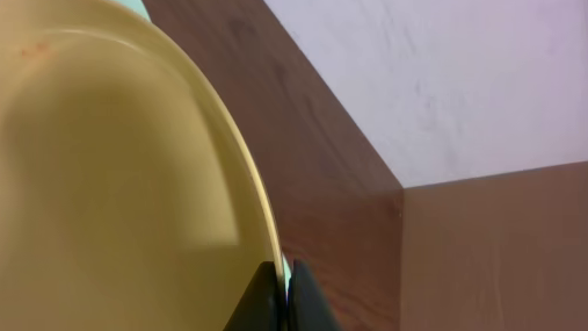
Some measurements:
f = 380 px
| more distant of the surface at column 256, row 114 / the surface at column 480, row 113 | The surface at column 480, row 113 |
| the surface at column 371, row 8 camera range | 52cm |
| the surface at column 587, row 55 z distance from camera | 54cm |
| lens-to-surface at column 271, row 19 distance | 54cm |
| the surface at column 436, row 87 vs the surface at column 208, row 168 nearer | The surface at column 208, row 168 |
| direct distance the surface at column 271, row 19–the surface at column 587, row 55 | 45cm |
